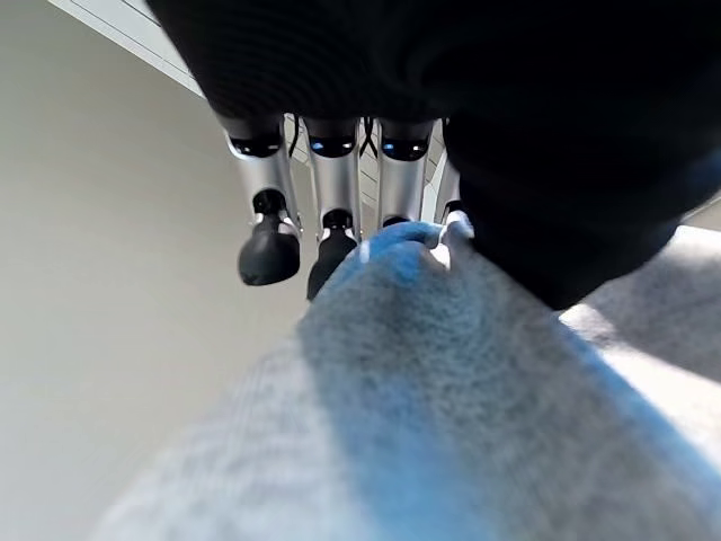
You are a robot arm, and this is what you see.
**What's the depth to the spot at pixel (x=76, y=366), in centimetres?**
It's roughly 43.7 cm from the lens.

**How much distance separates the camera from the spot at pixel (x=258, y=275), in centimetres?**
Maybe 12.1 cm.

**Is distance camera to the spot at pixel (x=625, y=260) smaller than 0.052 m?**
nope

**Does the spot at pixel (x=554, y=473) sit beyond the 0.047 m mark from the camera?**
yep

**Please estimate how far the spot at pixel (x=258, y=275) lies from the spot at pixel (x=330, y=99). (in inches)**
My estimate is 2.7 in.

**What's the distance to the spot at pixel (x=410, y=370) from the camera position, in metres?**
Estimated at 0.075 m.

